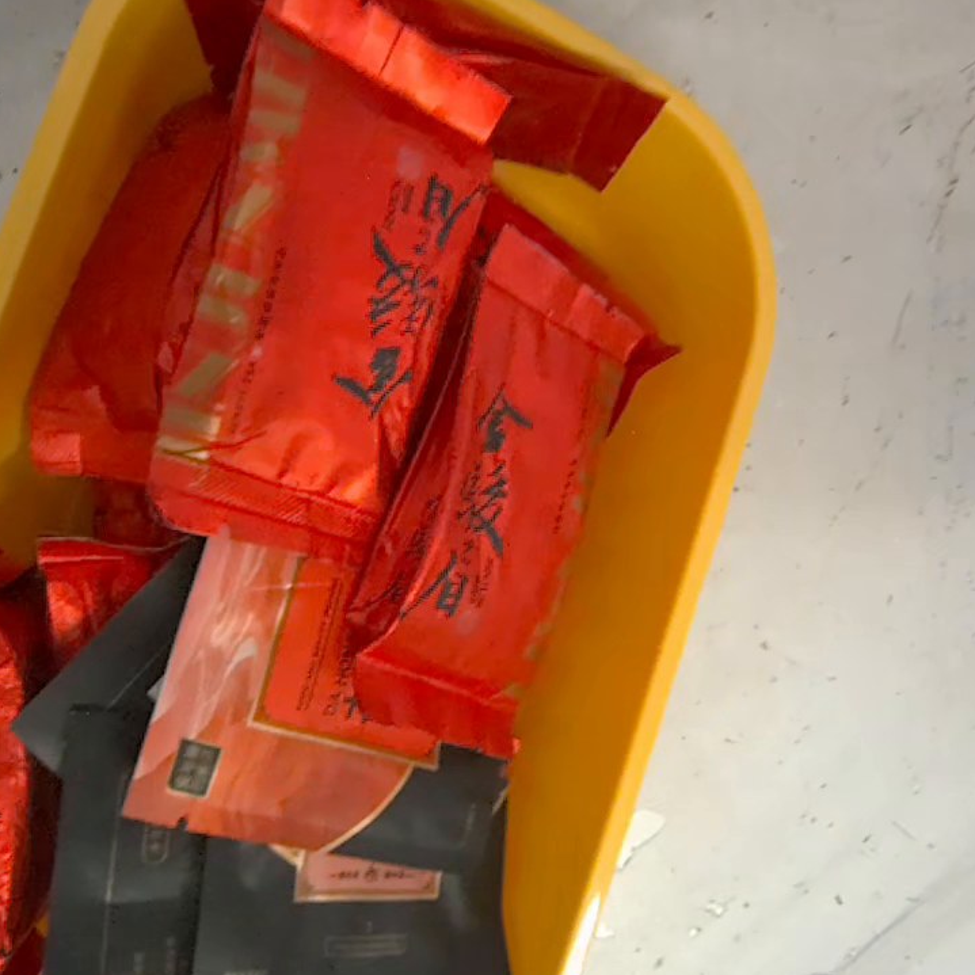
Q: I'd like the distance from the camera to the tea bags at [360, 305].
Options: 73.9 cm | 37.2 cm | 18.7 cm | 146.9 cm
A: 18.7 cm
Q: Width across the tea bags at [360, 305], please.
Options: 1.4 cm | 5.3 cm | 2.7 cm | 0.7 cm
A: 5.3 cm
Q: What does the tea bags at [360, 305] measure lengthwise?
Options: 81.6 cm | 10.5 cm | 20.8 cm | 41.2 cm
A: 10.5 cm
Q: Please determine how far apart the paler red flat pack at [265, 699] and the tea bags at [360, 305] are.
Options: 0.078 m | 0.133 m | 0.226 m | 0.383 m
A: 0.078 m
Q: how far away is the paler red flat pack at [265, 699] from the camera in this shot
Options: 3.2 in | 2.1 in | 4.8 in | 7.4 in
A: 7.4 in
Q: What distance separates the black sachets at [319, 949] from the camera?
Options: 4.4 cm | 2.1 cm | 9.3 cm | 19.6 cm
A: 19.6 cm
